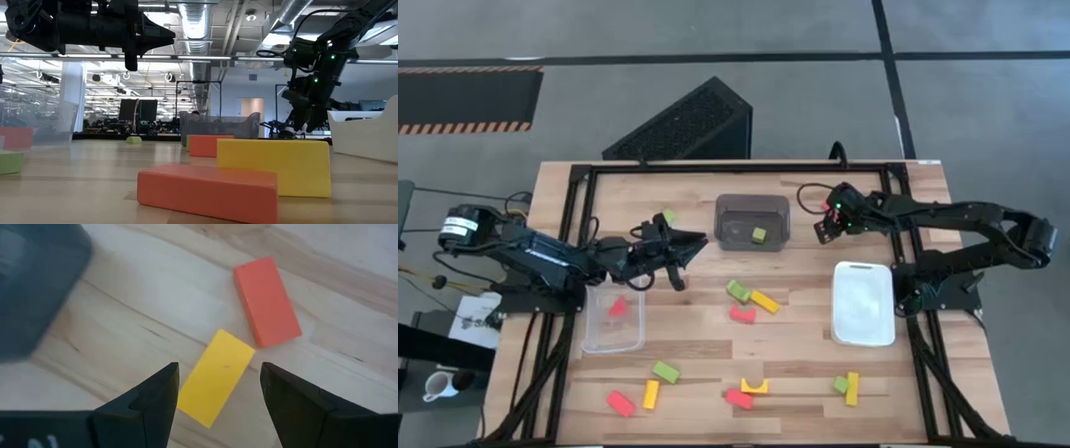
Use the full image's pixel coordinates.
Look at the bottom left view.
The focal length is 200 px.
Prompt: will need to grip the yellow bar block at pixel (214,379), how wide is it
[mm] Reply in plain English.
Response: The real-world width of the yellow bar block at pixel (214,379) is close to 29 millimeters.

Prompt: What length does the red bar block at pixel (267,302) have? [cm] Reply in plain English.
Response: At its longest, the red bar block at pixel (267,302) measures roughly 6.1 centimeters.

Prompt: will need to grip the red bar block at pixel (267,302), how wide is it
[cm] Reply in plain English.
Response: The red bar block at pixel (267,302) is approximately 3.1 centimeters in width.

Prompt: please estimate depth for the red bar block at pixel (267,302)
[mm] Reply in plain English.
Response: Along the camera's viewing axis, the red bar block at pixel (267,302) is 139 millimeters out.

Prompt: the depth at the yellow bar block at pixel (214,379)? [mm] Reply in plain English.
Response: In this image, the depth of the yellow bar block at pixel (214,379) is roughly 133 millimeters.

